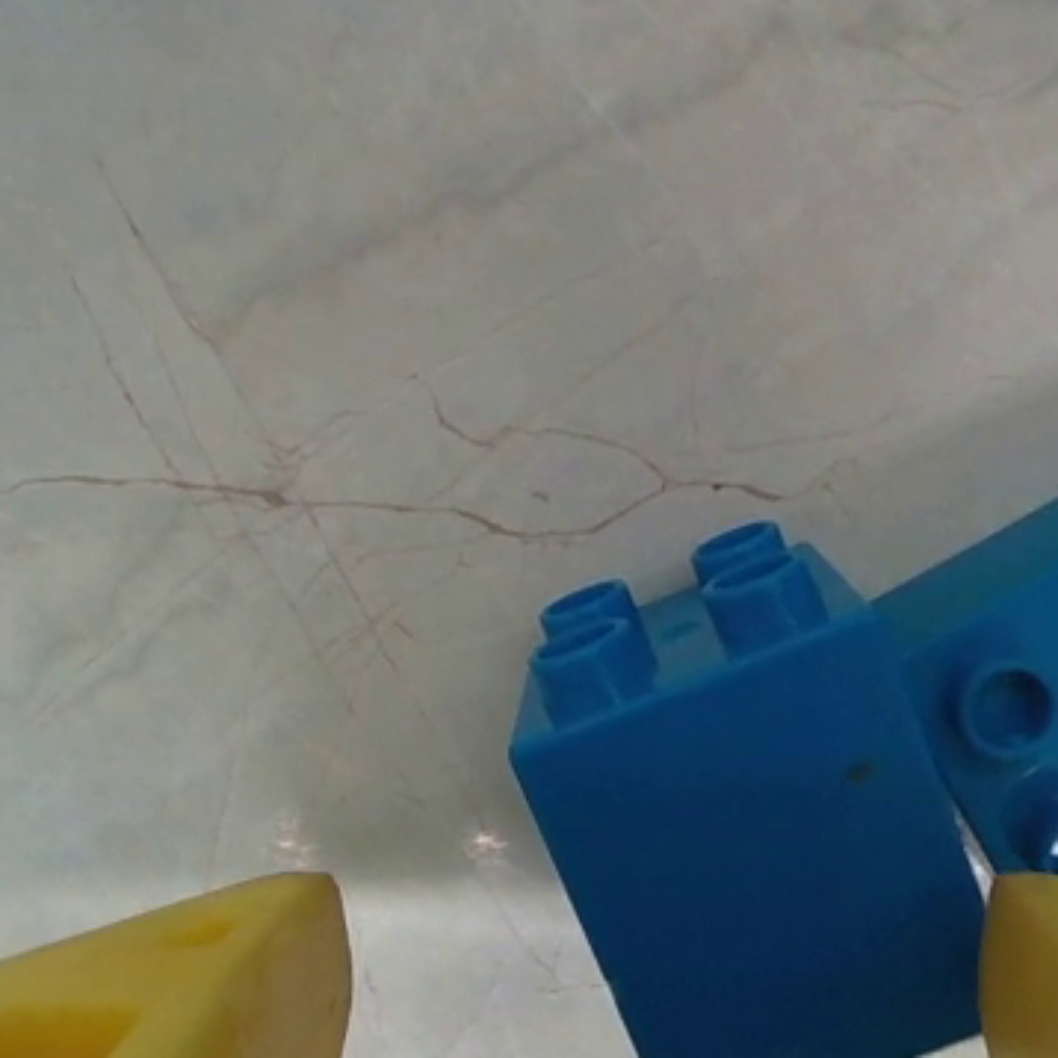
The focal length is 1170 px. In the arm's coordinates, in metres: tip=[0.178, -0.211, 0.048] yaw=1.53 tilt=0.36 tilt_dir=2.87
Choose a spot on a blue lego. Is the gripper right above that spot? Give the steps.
Blue lego: pixel (722, 763)
Where the gripper would land: (665, 935)
Gap right in the image ≈ 0.004 m
Gap up in the image ≈ 0.014 m
Image right, in the arm's axes = (cos(yaw), sin(yaw)) = (cos(1.53), sin(1.53)) = (0.041, 0.999)
Image up, in the arm's axes = (-sin(yaw), cos(yaw)) = (-0.999, 0.041)
Move = gap right × image right + gap up × image up = 0.004 × (0.041, 0.999) + 0.014 × (-0.999, 0.041) = (-0.014, 0.005) m
New position = tip + move = (0.178, -0.211) + (-0.014, 0.005) = (0.164, -0.206) m
Length of the move = √((-0.014)² + 0.005²) = 0.015 m
Lined up (within 0.02 m)? 0.015 < 0.02, so yes
